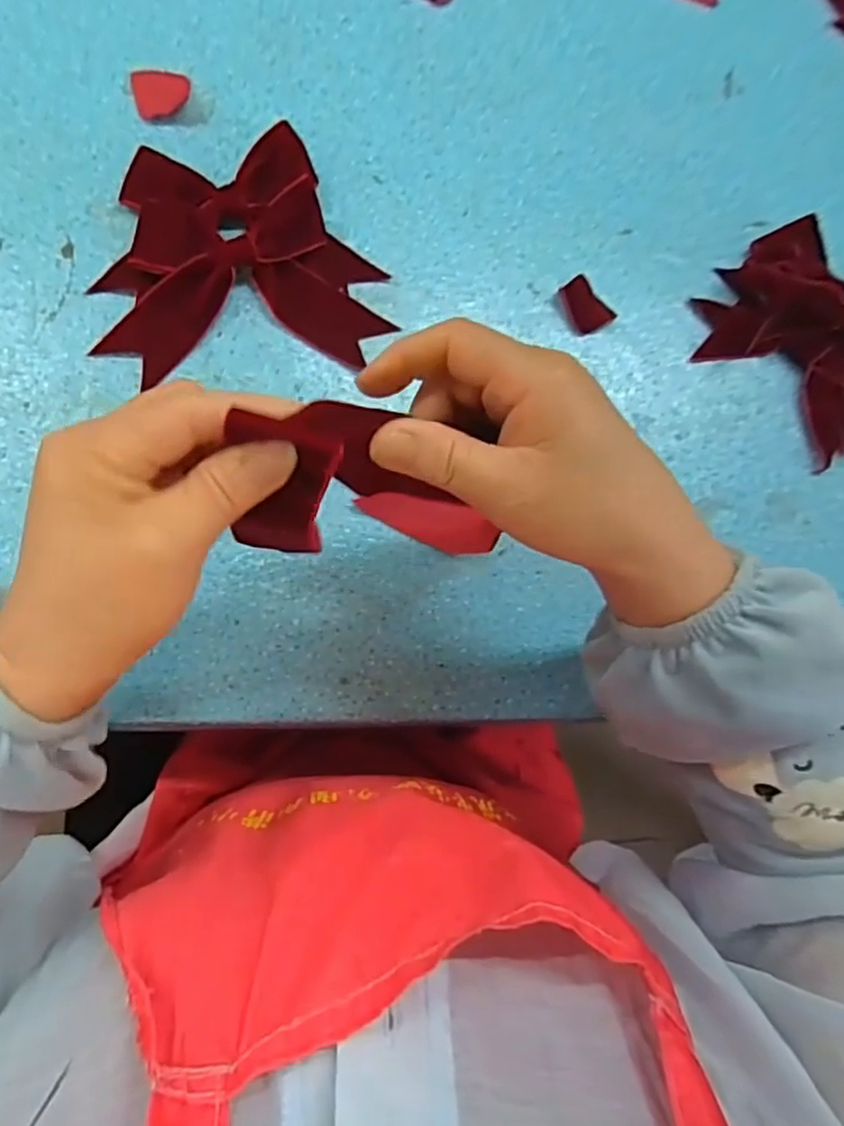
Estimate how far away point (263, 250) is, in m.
0.373
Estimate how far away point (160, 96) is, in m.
0.400
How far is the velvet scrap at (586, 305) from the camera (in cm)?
41.4
